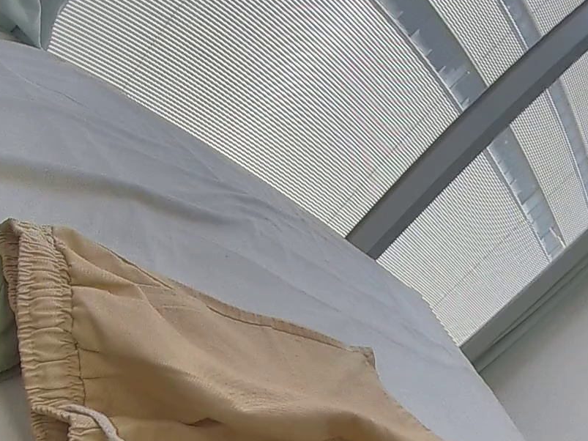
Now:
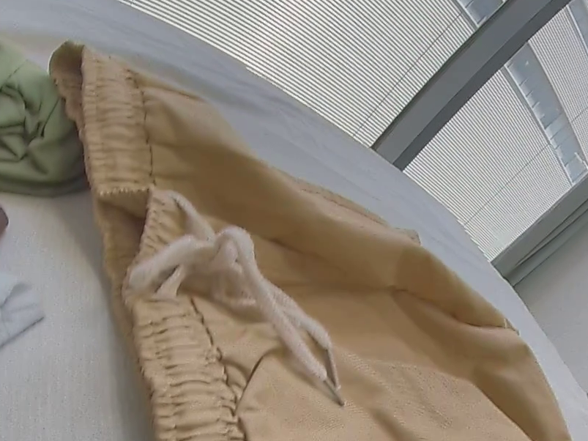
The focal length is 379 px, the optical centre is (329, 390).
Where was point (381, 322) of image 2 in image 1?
out of view
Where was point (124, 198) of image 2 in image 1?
[53, 412]
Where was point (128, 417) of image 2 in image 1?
out of view
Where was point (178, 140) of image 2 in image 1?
[102, 348]
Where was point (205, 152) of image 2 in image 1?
[127, 361]
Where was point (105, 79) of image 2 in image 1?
[38, 279]
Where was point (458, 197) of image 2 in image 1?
[430, 283]
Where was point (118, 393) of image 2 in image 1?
out of view
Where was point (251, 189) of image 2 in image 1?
[170, 393]
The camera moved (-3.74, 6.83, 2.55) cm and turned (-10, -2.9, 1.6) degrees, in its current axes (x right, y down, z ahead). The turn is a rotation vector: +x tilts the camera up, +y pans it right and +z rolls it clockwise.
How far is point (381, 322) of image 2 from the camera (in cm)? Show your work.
Same point in image 1: out of view, so can't triangulate
Depth ≈ 27.6 cm
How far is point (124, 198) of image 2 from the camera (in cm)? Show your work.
Same point in image 1: (53, 412)
Lens distortion: too large to triangulate
Depth ≈ 13.6 cm
